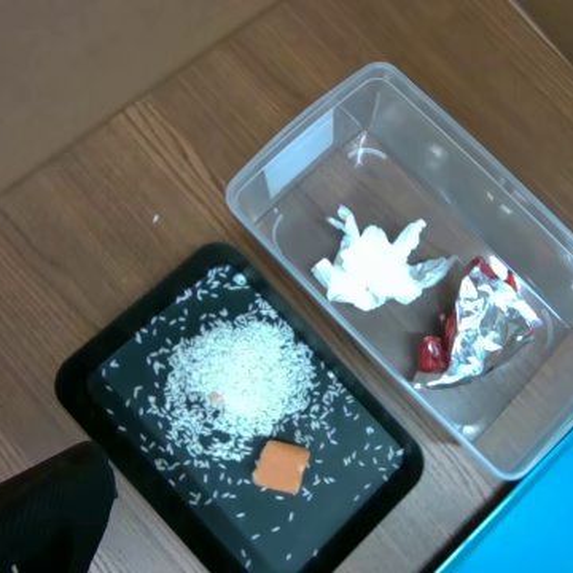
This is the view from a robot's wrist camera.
Q1. Before approaching the black tray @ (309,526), how far must I move horizontally and vertically to be lined up?
A1. 42mm left, 309mm down

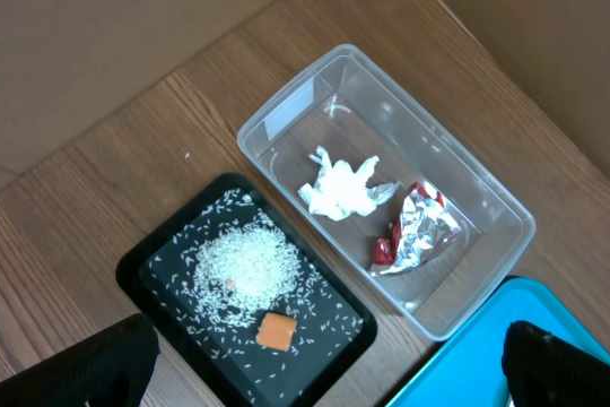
Q2. Before approaching the black tray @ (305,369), how far must I move horizontally and vertically to be lined up?
A2. 31mm left, 306mm down

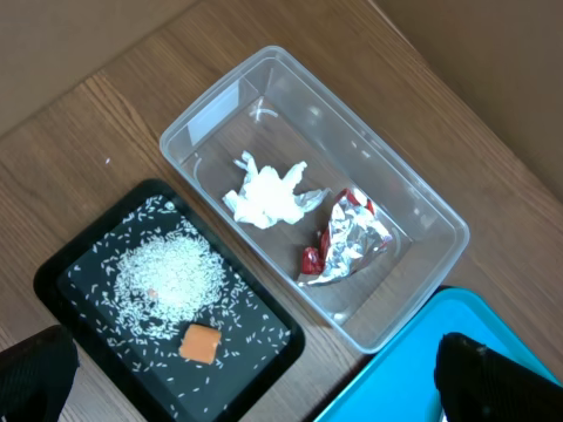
Q3. Before approaching the black tray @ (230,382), how far must I move horizontally and vertically to be lined up?
A3. 31mm left, 306mm down

